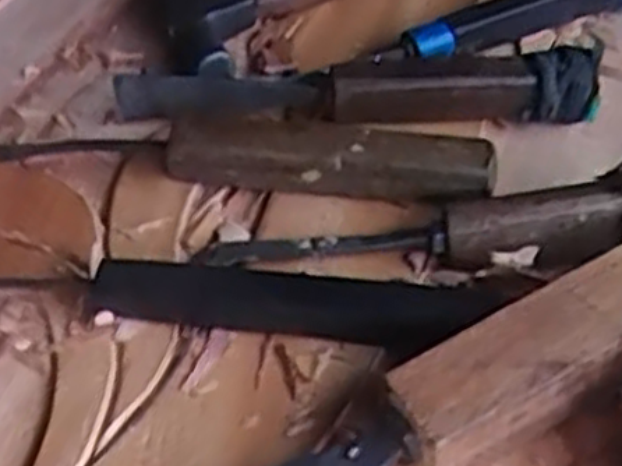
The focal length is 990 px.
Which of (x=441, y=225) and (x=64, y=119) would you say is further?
(x=64, y=119)

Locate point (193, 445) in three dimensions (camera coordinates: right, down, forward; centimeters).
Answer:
(-4.0, 7.2, 33.5)

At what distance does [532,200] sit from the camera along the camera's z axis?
0.388 metres

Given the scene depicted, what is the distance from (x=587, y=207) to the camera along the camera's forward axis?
38.2 cm

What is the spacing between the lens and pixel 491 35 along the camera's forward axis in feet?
1.640

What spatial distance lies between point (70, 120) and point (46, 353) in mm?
142

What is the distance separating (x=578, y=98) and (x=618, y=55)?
2.49 inches

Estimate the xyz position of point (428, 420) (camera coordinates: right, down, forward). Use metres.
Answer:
(0.037, 0.058, 0.308)

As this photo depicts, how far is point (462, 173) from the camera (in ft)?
1.315

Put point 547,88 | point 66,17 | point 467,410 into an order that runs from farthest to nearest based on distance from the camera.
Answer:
1. point 66,17
2. point 547,88
3. point 467,410

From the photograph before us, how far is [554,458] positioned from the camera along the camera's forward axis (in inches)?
13.24

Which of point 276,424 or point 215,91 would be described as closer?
point 276,424

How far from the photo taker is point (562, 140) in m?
0.456

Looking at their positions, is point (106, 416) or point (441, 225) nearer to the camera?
point (106, 416)

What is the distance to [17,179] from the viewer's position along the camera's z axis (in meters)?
0.433

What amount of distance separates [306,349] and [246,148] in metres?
0.096

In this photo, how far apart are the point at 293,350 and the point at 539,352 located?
0.089m

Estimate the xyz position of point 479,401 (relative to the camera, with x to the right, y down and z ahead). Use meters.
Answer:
(0.053, 0.053, 0.313)

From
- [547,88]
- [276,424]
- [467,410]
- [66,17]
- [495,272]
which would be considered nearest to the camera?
[467,410]

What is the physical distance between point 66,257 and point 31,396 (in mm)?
65

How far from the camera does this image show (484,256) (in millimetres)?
381

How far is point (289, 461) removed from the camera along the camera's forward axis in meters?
0.323

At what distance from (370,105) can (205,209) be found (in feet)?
0.294
